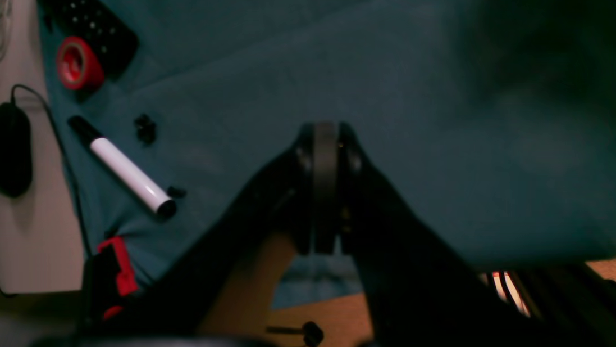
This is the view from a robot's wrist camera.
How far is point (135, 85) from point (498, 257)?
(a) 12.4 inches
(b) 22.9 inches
(a)
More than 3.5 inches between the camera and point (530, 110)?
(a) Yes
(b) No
(a)
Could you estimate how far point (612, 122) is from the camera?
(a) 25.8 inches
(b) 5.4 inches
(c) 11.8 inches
(b)
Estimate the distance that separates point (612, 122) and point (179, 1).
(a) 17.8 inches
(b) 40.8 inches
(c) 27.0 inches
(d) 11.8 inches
(d)
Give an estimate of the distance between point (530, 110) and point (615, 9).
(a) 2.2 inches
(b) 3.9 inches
(a)
